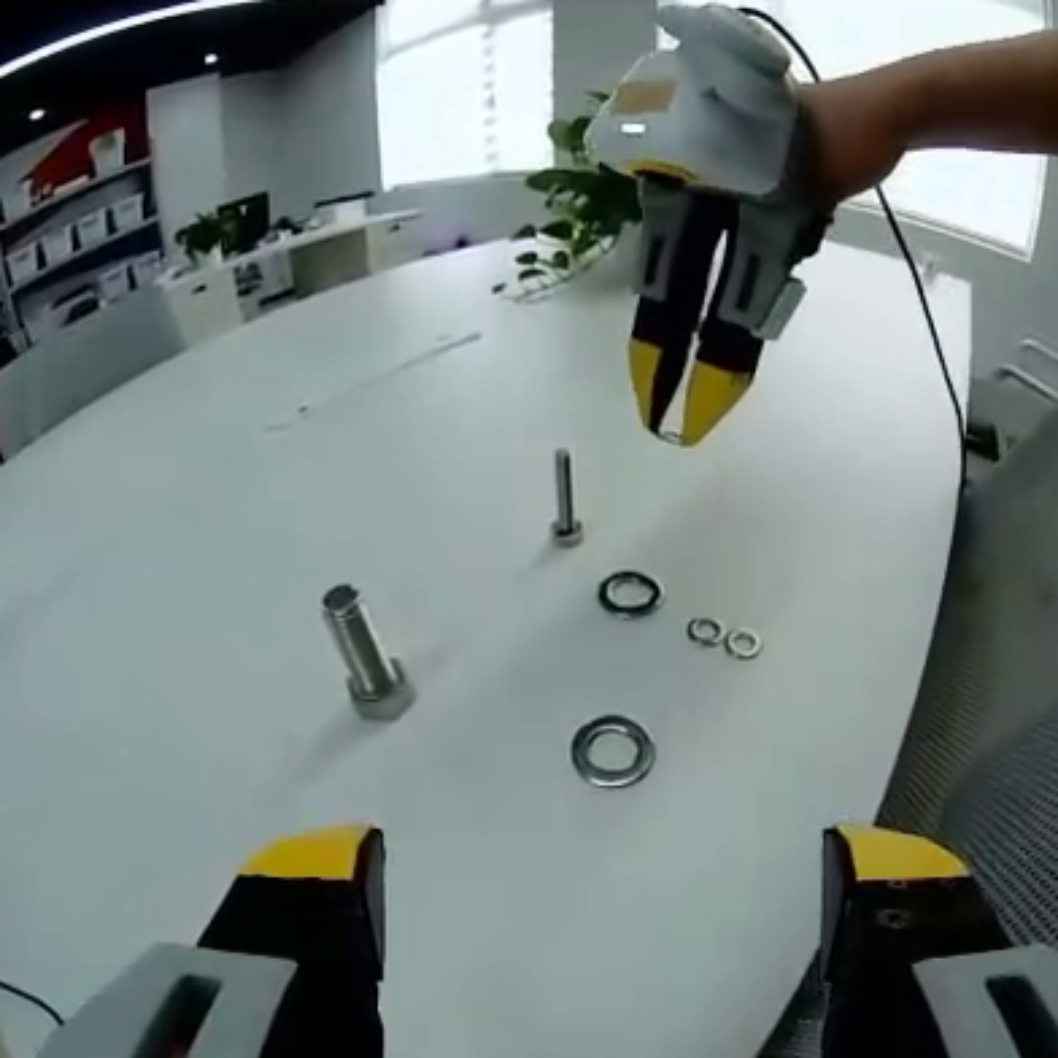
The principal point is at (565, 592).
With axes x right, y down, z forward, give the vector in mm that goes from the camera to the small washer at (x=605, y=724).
(10, 62, 254)
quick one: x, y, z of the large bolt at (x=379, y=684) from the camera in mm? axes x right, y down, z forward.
(-94, 44, 248)
